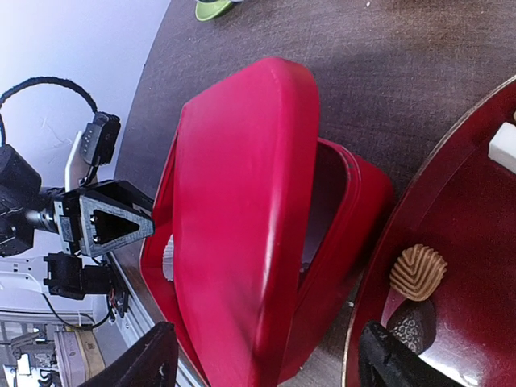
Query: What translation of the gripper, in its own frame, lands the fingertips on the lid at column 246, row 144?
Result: Left 0.8 centimeters, up 6.3 centimeters and forward 3.4 centimeters
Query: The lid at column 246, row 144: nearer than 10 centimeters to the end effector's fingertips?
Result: Yes
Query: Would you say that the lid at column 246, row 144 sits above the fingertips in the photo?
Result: Yes
